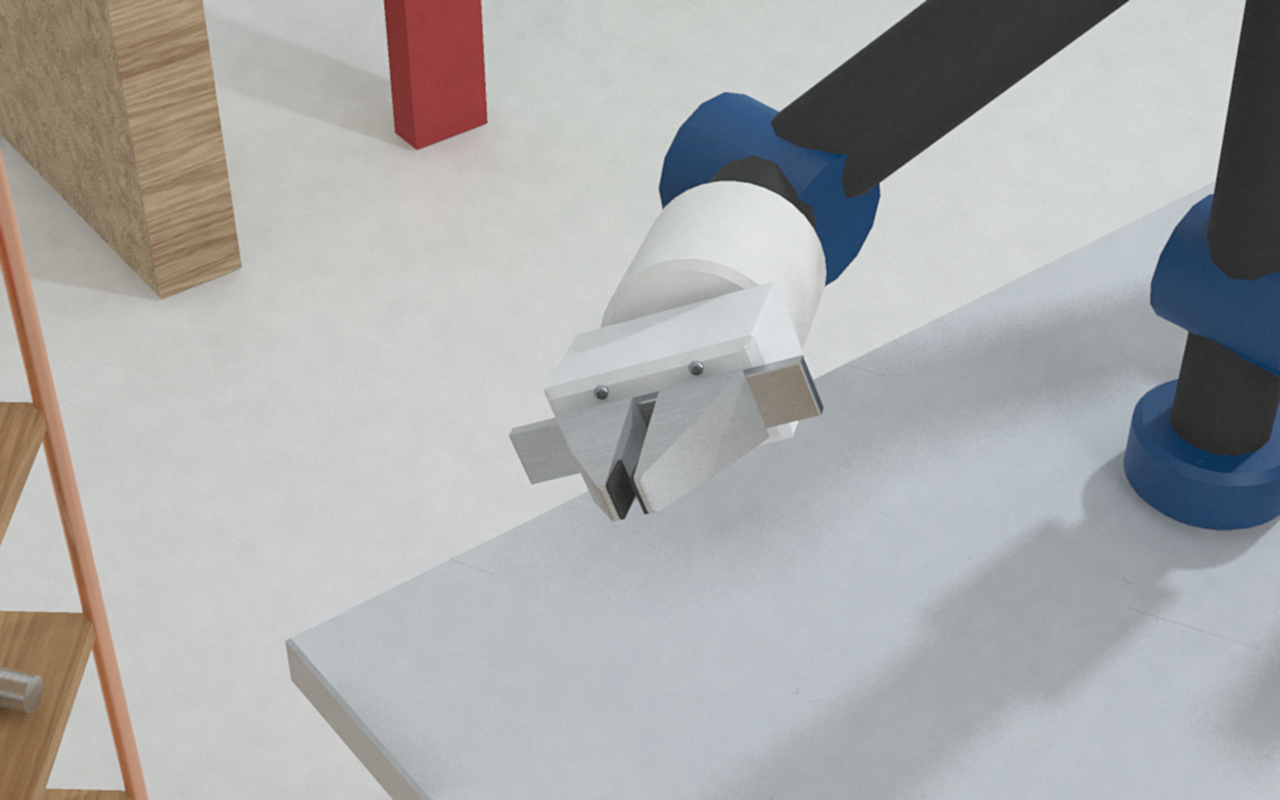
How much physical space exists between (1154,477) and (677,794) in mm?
283

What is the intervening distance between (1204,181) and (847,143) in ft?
6.754

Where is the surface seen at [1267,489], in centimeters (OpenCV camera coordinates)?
(28.7, 4.1, 93.2)

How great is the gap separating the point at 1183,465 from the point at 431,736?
364 millimetres

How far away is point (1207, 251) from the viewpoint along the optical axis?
888 mm

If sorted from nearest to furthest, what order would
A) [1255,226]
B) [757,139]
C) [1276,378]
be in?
[757,139], [1255,226], [1276,378]

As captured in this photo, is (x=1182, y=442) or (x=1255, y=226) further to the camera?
(x=1182, y=442)

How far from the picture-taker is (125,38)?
228.9cm

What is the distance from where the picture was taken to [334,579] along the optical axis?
6.984ft

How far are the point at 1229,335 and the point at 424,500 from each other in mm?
1430

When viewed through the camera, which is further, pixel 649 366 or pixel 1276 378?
pixel 1276 378

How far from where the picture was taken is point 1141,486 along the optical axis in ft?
3.141

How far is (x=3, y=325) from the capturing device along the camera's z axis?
2470 mm

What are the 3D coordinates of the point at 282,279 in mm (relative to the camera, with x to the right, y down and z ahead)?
(-447, -151, 2546)

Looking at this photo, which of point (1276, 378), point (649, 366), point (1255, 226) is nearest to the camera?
point (649, 366)

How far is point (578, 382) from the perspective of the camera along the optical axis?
2.193ft

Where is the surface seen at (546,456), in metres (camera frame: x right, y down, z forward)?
(-0.031, 0.019, 0.675)

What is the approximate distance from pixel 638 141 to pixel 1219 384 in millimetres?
1936

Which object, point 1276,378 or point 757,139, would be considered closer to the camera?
point 757,139

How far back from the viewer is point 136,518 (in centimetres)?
220.1

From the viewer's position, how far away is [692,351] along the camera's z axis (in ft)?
2.144

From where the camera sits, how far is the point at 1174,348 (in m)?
1.057

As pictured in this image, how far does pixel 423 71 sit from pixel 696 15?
21.42 inches
